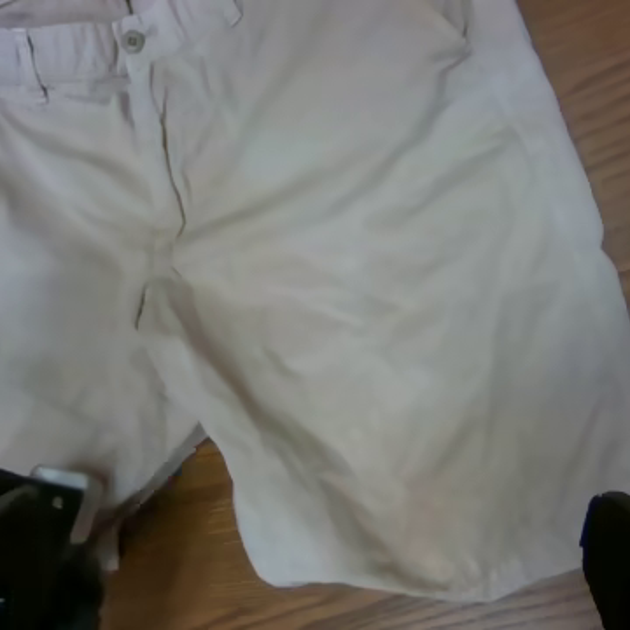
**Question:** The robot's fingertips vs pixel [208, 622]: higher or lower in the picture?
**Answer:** In the picture, the robot's fingertips appear higher than pixel [208, 622].

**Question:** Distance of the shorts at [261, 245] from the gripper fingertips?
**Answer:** Around 12.4 in, I'd say.

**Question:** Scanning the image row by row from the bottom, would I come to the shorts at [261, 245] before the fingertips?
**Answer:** No.

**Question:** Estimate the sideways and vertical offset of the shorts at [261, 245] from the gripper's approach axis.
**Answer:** Move the gripper 1.6 in to the left and 2.0 in down.

